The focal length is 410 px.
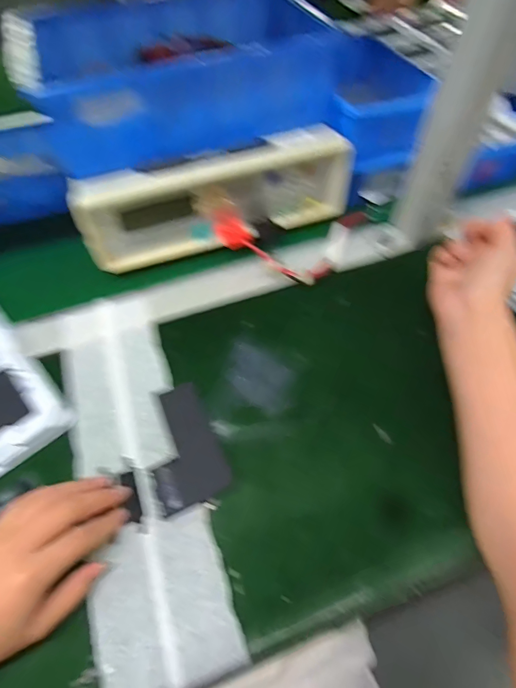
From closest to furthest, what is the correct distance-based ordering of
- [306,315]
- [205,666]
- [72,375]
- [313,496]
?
1. [205,666]
2. [313,496]
3. [72,375]
4. [306,315]

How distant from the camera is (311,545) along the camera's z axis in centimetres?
30.4

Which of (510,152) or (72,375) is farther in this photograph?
(510,152)

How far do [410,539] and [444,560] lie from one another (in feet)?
0.086

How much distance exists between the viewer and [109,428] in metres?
0.358

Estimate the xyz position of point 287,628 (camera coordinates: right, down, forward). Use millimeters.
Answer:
(20, 192, 277)

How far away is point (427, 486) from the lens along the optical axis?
0.325m

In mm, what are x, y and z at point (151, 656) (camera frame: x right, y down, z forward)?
(-70, 205, 268)

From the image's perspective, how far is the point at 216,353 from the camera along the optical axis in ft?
1.325

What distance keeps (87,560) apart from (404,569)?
227 mm

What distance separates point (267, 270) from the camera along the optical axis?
1.467ft

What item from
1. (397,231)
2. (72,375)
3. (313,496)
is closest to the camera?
(313,496)

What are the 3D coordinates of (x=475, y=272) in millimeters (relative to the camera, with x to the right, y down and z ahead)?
(188, -62, 354)

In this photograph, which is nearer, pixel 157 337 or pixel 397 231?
pixel 157 337

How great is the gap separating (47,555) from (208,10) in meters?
0.589

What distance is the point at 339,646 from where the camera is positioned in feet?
1.315

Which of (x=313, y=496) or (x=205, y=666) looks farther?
(x=313, y=496)

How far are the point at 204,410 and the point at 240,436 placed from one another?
41mm

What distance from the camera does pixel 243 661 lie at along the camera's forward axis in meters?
0.265

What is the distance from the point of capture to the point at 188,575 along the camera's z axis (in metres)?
0.295

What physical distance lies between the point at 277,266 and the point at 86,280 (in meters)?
0.241

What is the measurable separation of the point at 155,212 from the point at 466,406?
1.124 feet

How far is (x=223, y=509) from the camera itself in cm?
32.1
